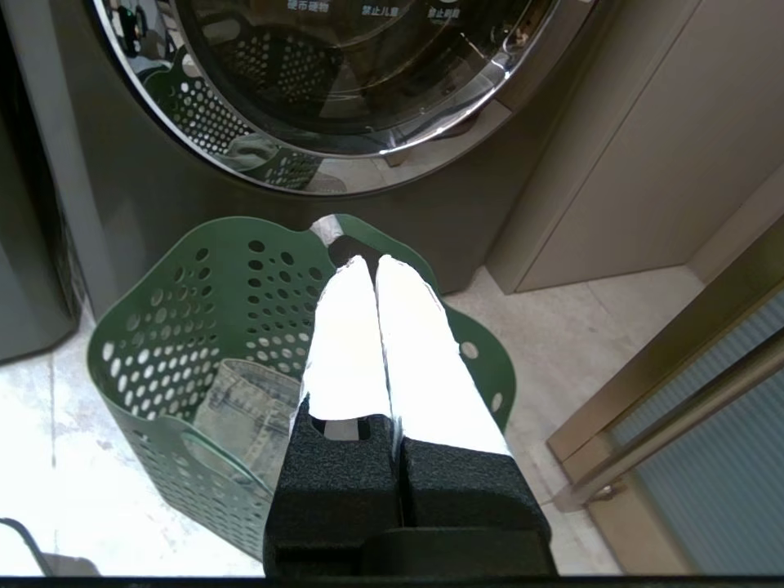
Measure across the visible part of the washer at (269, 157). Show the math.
Physical size: about 66.1 cm
Edges: (49, 157), (536, 157)
Size in the image = 536 - 49 = 487 px
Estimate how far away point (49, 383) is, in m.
0.777
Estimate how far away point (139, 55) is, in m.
0.482
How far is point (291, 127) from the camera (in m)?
0.601
